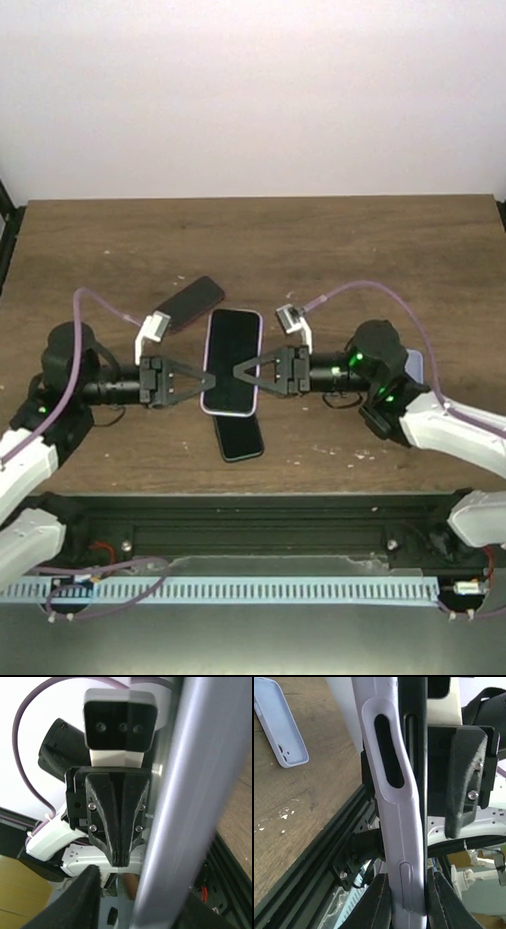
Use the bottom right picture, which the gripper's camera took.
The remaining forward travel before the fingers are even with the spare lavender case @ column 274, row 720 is 35.9 cm.
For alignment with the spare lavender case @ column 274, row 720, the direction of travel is left.
